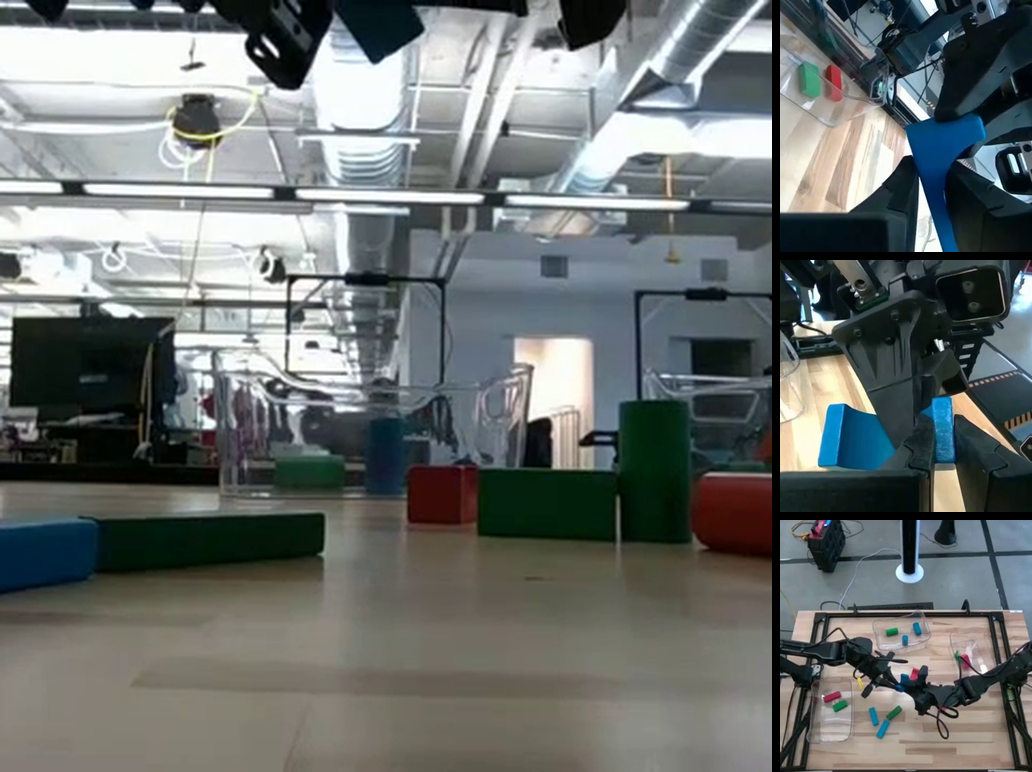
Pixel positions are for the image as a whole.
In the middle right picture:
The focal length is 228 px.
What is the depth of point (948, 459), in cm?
9.3
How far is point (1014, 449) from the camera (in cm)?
42.9
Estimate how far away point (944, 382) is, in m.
0.219
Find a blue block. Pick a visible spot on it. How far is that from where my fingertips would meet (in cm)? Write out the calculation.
Where the fingertips would meet: pixel (942, 428), depth: about 11.0 cm
Blue block: pixel (942, 430), depth: about 9.9 cm
Ahead = object depth - fingertip depth = 9.9 - 11.0 = -1.1 cm
Right of the fingertips: about -0.1 cm
Down from the fingertips: about -0.1 cm
Distance = sqrt(ahead^2 + right^2 + down^2) = sqrt((-1.1)^2 + (-0.1)^2 + (-0.1)^2) = 1.1 cm
